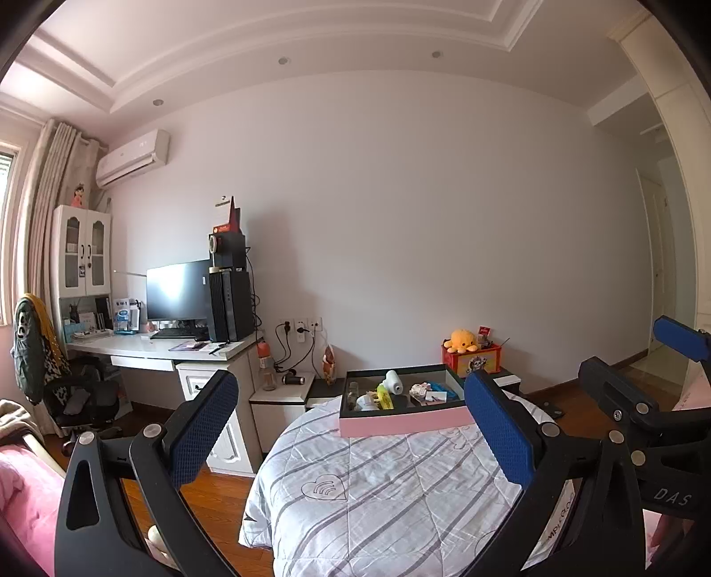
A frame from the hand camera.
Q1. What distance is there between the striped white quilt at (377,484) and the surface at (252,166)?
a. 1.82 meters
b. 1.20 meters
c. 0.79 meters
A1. a

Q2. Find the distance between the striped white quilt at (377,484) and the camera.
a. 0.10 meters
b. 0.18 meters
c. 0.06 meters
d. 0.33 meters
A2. d

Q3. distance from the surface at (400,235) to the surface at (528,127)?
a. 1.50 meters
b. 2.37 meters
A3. a

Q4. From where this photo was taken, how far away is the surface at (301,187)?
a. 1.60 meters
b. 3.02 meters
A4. a

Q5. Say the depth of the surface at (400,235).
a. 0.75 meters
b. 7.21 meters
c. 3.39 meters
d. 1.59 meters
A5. d

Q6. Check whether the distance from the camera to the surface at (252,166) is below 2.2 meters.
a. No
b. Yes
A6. b

